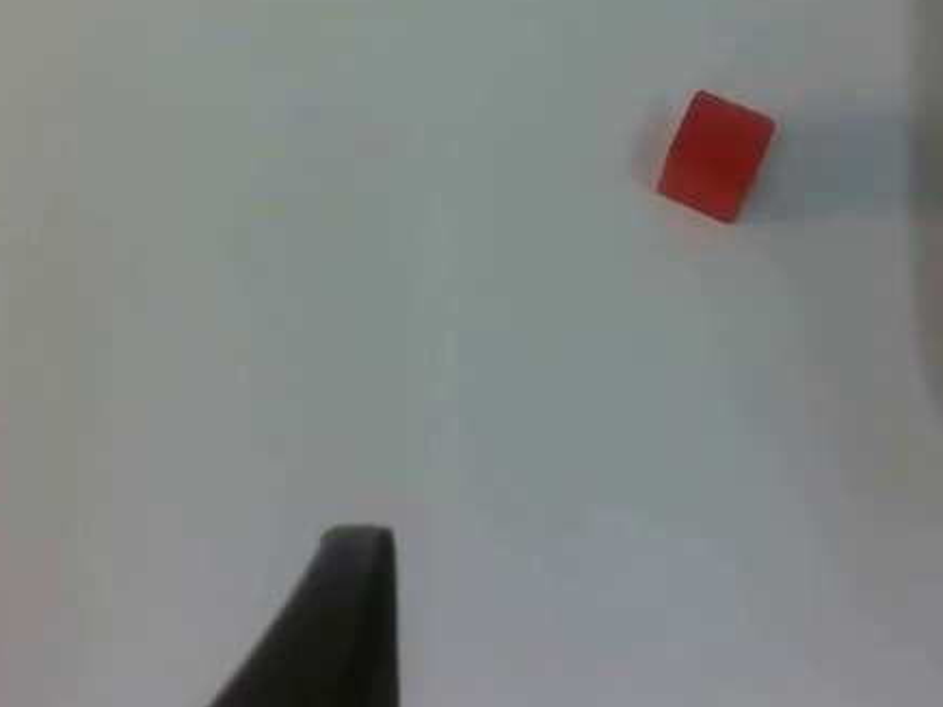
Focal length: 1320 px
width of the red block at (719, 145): 2.7 centimetres
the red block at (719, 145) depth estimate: 42.6 centimetres
